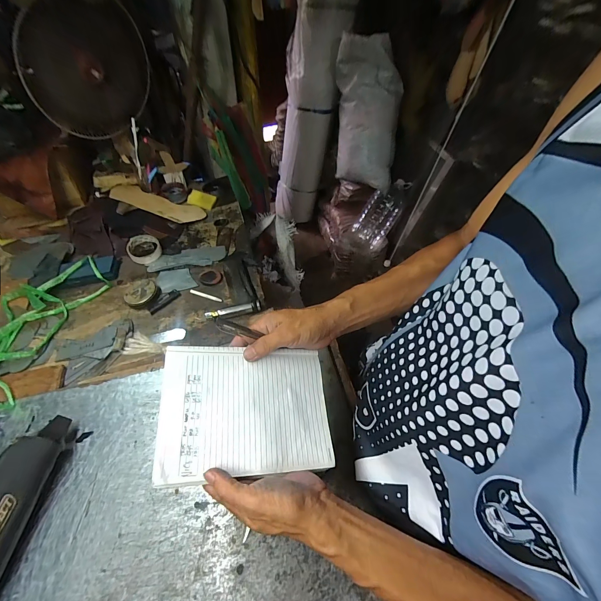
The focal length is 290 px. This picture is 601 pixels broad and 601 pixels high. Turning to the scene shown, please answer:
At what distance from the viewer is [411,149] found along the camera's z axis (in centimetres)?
153.5

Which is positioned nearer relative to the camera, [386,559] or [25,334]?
[386,559]

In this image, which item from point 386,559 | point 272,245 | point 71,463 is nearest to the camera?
point 386,559

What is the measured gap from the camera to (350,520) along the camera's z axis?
28.1 cm

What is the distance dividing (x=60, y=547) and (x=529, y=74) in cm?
182.0

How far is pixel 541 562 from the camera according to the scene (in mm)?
206

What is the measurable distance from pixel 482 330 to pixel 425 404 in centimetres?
8.7

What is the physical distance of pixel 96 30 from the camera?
0.82m

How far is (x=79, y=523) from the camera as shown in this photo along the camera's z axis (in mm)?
401

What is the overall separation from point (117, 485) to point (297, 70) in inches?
77.13

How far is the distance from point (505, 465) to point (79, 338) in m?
0.76

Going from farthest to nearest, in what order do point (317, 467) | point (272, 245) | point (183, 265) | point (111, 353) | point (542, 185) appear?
point (272, 245) > point (183, 265) > point (111, 353) > point (317, 467) > point (542, 185)

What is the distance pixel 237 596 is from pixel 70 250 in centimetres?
90.2

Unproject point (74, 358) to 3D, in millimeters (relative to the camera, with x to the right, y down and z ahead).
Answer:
(-476, 122, 589)

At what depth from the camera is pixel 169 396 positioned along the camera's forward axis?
1.050 ft

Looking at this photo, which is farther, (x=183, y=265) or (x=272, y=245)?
(x=272, y=245)

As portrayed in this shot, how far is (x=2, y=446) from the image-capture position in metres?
0.47

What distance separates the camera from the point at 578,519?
169mm

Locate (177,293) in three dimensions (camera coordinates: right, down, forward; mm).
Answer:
(-298, -16, 690)

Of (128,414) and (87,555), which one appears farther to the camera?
(128,414)

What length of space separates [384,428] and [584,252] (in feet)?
0.85

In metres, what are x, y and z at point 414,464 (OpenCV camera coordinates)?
(0.120, 0.176, 0.320)

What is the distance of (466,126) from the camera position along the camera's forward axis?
1330 millimetres
